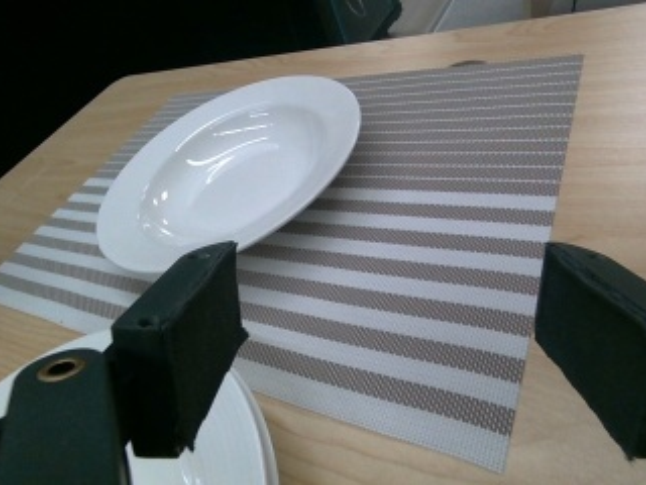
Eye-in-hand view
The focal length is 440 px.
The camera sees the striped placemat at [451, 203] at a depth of 10.4 inches.
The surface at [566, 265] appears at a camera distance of 3.3 inches.
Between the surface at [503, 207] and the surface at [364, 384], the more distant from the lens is the surface at [503, 207].
